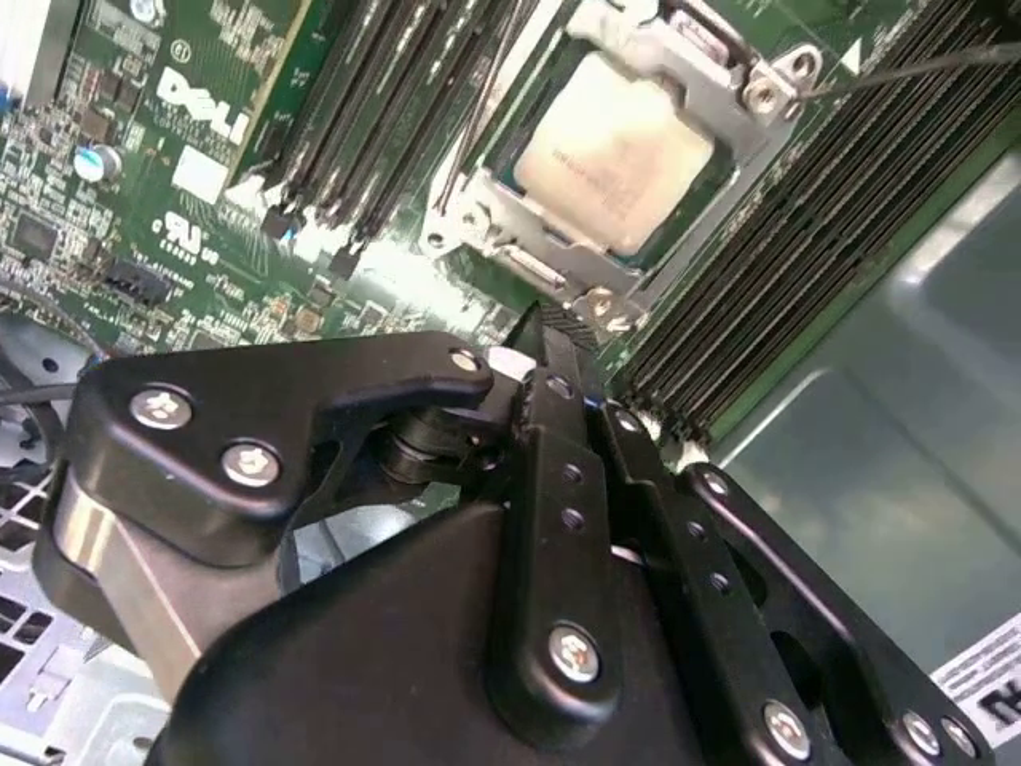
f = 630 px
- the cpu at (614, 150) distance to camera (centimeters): 17
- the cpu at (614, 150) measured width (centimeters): 4
